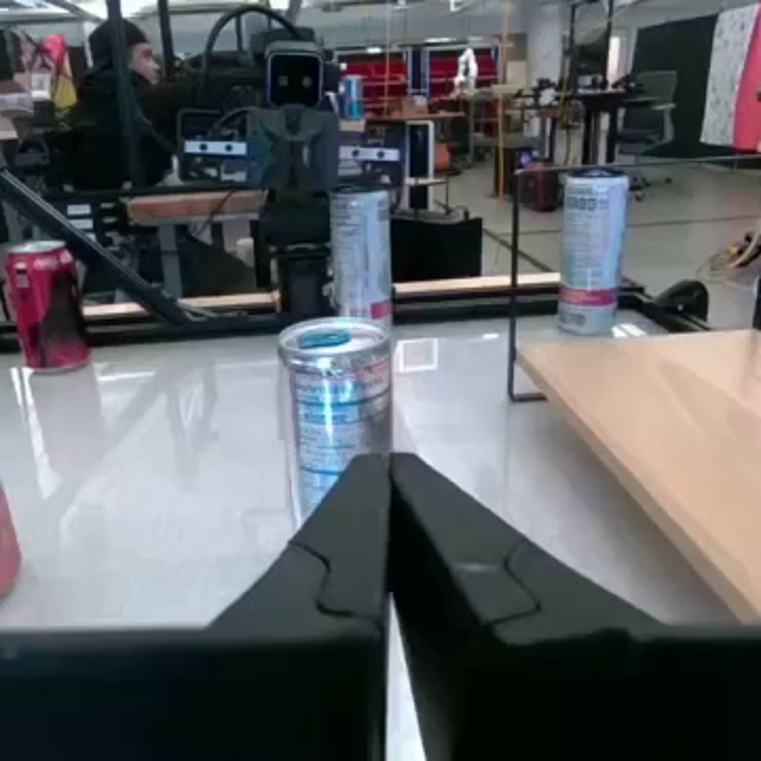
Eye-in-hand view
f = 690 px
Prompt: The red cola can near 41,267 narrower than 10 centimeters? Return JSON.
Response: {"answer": true}

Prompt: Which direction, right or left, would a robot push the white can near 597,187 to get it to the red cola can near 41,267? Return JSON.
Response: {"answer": "left"}

